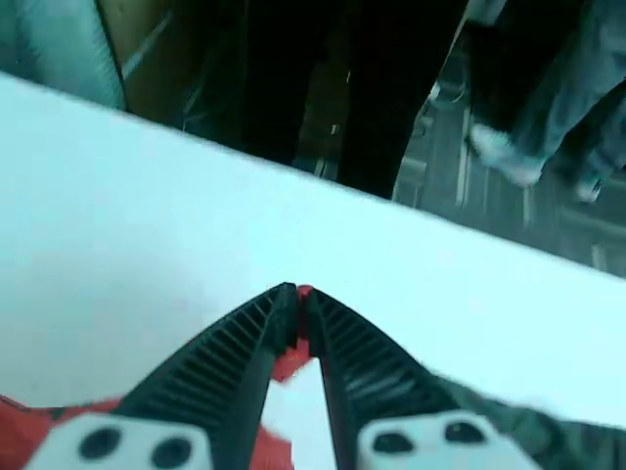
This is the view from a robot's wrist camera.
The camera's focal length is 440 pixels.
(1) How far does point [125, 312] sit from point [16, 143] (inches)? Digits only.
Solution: 8.1
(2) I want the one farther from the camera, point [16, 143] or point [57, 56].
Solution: point [57, 56]
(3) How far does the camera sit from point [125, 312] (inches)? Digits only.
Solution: 13.8
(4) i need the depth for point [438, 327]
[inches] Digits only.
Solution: 15.4
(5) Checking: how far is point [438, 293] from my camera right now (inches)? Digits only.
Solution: 16.1
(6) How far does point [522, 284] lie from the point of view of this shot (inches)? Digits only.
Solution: 16.9
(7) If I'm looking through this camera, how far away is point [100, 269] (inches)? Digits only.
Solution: 14.4
